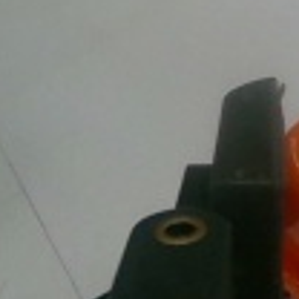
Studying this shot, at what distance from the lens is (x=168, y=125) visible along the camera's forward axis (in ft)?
0.90

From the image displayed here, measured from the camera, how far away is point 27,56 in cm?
35.0

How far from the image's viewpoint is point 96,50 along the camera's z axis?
13.23 inches

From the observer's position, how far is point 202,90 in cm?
28.4

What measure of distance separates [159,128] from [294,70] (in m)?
0.07

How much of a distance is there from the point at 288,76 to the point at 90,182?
9.7 cm

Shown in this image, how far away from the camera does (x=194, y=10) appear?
0.34 metres

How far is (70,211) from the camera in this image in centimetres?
25.3

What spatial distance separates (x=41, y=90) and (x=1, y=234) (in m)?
0.09

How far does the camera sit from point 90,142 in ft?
0.92

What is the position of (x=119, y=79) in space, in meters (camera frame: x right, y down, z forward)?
(-0.013, -0.035, 0.311)

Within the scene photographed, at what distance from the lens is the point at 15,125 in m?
0.31

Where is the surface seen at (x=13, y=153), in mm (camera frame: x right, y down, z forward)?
(-57, 1, 290)

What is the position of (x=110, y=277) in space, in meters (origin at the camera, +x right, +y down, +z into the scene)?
(-0.012, 0.043, 0.224)

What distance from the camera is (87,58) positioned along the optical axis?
0.33 metres

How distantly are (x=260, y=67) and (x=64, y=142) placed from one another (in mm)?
93
